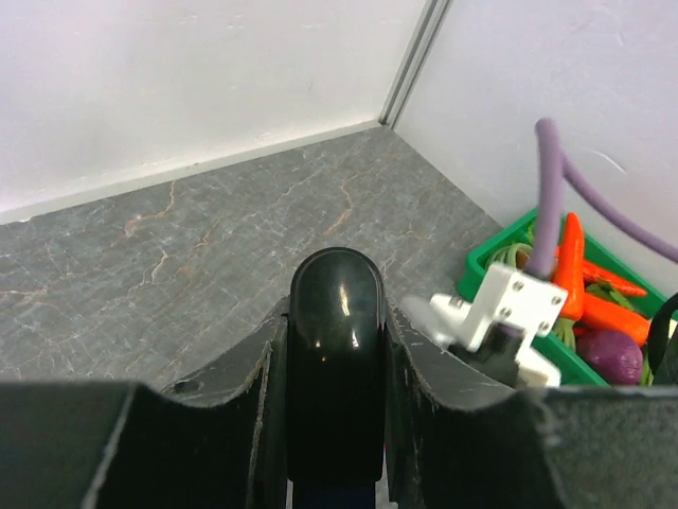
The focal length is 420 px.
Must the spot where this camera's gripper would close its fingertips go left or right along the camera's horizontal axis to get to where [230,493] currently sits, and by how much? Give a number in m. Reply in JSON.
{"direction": "left", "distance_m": 0.016}

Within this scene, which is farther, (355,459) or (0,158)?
(0,158)

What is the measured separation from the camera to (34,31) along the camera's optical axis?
0.361 meters

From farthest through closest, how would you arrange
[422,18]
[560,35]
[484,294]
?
1. [422,18]
2. [560,35]
3. [484,294]

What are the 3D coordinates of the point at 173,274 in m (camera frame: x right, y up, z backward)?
(-0.187, -0.020, -0.450)

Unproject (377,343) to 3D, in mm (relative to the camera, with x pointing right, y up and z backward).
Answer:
(9, -24, -115)

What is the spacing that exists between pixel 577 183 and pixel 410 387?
2.133ft

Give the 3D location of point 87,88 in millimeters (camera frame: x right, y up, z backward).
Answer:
(-265, 171, -422)

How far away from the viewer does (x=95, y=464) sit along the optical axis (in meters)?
0.034

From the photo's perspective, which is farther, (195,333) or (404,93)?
(404,93)

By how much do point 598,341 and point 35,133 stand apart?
2.174 feet

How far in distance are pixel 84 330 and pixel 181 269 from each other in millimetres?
110

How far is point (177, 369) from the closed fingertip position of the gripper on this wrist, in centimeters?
29.8

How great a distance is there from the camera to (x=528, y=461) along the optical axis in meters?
0.041

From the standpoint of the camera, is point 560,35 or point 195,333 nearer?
point 195,333

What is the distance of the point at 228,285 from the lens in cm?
46.1

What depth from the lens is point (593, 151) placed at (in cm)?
59.5

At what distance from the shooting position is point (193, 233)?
0.492 metres

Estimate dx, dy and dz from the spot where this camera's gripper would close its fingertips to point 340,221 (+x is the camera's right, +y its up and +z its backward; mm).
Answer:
(-5, 68, -433)

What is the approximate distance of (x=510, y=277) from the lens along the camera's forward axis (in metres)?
0.126

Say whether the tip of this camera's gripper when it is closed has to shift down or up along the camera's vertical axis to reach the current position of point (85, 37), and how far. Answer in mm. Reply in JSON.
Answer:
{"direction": "up", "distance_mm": 226}

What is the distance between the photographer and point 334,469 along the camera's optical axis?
0.113 m

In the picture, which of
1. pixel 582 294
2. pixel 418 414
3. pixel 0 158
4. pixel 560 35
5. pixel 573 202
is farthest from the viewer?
pixel 573 202

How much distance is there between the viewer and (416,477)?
8.2cm

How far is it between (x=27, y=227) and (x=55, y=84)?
151 millimetres

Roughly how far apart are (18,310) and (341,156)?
1.554 ft
